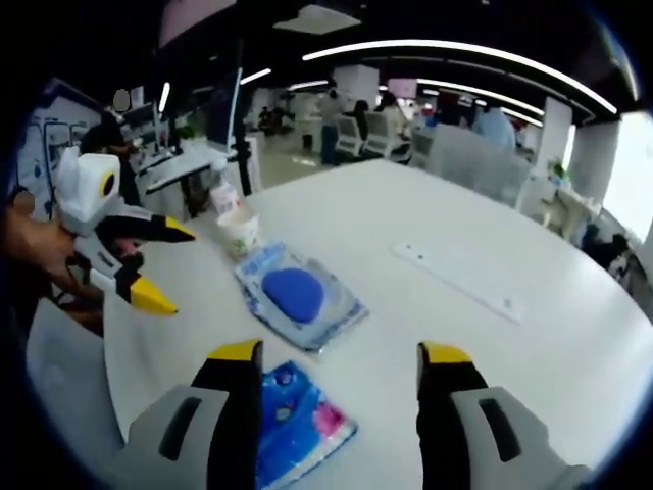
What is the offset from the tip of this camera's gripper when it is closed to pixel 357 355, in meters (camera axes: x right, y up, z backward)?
(0.015, -0.076, -0.114)

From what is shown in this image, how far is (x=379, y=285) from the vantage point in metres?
0.34

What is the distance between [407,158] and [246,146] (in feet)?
7.33

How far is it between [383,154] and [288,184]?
1.96 metres

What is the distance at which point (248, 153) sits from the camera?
65.4 cm

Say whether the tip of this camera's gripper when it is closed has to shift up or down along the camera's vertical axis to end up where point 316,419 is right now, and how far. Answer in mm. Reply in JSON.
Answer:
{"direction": "down", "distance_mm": 103}

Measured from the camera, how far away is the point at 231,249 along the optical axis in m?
0.36

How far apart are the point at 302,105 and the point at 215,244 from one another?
17.195 feet

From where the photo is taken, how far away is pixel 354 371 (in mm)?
225

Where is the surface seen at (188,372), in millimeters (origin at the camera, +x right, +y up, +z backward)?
(-192, -160, -197)

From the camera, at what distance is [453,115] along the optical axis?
230.2 centimetres

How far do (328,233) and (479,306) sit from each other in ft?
1.07

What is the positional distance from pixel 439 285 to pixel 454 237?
17.9 centimetres

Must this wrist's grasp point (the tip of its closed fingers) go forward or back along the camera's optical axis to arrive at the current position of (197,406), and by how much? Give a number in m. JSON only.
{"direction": "back", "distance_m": 0.081}

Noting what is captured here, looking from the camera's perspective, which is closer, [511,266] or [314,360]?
[314,360]

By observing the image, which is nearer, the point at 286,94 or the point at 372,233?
the point at 372,233

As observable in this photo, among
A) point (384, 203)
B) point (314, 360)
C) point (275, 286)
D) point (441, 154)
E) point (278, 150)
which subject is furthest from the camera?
point (278, 150)

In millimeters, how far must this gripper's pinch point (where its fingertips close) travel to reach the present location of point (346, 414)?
134

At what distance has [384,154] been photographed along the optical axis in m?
2.29

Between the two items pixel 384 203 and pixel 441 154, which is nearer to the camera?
pixel 384 203

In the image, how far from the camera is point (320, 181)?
0.70 meters

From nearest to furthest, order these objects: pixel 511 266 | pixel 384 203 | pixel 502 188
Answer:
pixel 511 266 < pixel 384 203 < pixel 502 188

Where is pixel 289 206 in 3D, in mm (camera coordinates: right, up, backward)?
(-124, 109, -550)

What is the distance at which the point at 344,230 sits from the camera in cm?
46.3

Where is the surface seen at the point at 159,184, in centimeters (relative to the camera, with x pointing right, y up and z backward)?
(-44.2, 16.1, -38.8)

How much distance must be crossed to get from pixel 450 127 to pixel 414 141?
4.985 ft

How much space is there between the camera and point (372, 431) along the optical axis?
0.16m
